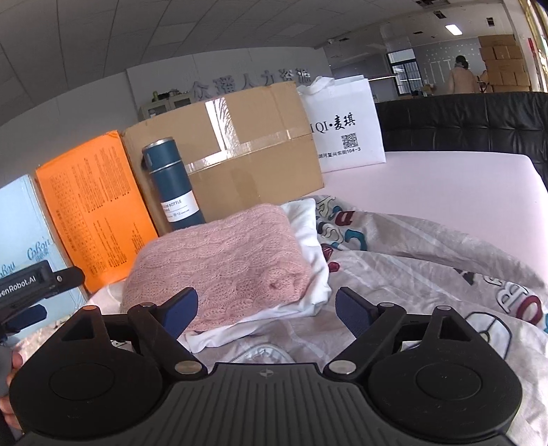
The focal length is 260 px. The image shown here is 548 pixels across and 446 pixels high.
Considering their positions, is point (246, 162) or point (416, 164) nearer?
point (246, 162)

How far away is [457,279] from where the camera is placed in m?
0.18

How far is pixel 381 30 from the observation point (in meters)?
4.08

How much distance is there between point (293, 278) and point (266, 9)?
3.90 m

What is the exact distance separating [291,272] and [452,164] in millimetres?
567

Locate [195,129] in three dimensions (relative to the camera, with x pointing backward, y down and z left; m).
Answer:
(-0.488, -0.190, 0.156)

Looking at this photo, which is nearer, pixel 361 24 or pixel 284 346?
pixel 284 346

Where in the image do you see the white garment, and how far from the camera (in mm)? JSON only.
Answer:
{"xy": [308, 240], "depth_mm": 288}

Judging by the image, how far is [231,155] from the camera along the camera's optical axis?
0.53 m

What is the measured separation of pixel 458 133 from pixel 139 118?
3927 mm

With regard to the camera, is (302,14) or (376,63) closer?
(302,14)

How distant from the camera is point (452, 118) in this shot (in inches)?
47.20

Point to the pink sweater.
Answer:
(220, 261)

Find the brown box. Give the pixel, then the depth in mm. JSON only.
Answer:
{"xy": [245, 153], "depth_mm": 544}

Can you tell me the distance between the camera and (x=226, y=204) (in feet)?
1.81

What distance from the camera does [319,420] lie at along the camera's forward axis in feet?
0.13

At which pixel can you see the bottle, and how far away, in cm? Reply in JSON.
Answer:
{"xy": [172, 181], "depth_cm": 41.8}

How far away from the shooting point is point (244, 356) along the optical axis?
0.666 feet

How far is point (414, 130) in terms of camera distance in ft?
4.75

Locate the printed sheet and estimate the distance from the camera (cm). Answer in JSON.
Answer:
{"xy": [432, 276], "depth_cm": 20.4}

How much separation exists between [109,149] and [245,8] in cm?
343.8

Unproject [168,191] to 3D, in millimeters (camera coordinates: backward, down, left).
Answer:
(-421, -55, 179)
